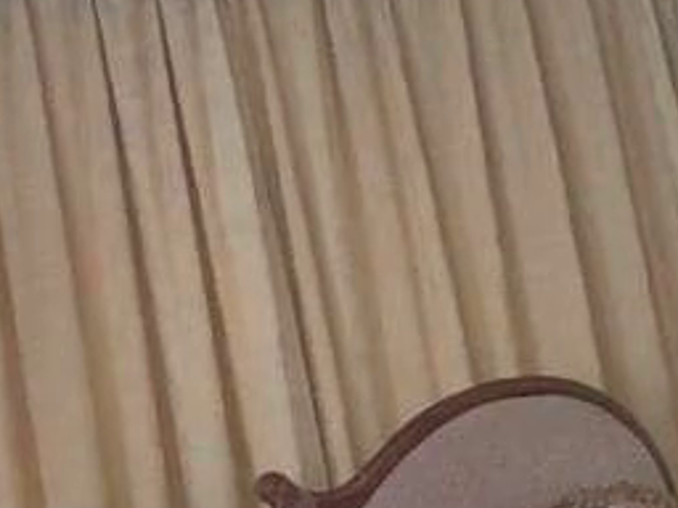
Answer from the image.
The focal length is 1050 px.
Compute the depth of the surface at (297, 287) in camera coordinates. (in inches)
103 in.
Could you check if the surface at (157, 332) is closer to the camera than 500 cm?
Yes.
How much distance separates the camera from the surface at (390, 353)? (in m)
2.68 m.
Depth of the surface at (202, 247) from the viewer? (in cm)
256 cm.
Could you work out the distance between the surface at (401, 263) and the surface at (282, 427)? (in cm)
54 cm.
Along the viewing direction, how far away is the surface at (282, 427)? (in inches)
98 in.
